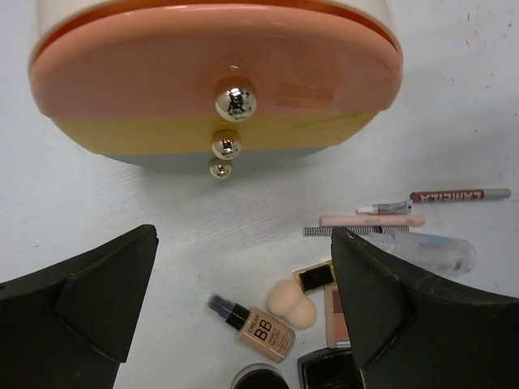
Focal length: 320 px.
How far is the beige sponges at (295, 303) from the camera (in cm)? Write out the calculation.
Physical size ~ 5.4 cm
Opposite edges: (272, 289), (316, 317)
Size in pixels = sqrt((316 - 272)**2 + (317 - 289)**2) = 52 px
Depth = focal length * physical size / size in pixels = 320 * 5.4 / 52 = 33.2 cm
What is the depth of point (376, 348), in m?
0.094
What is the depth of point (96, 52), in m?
0.138
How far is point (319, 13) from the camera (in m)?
0.137
